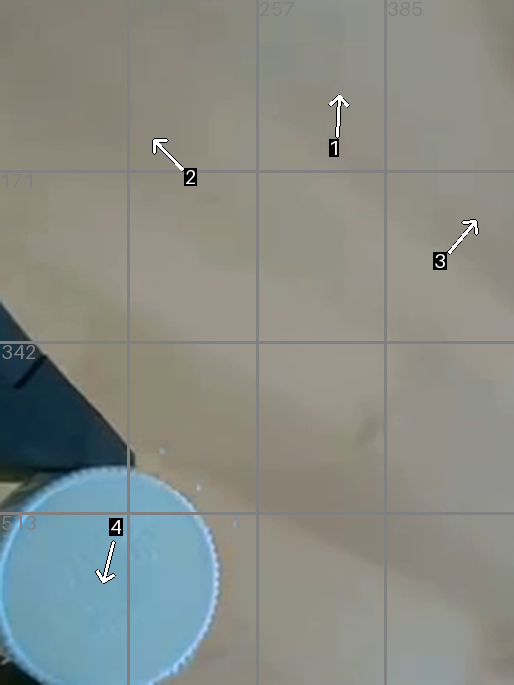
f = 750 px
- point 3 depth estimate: 37 cm
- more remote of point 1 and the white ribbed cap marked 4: point 1
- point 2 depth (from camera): 29 cm
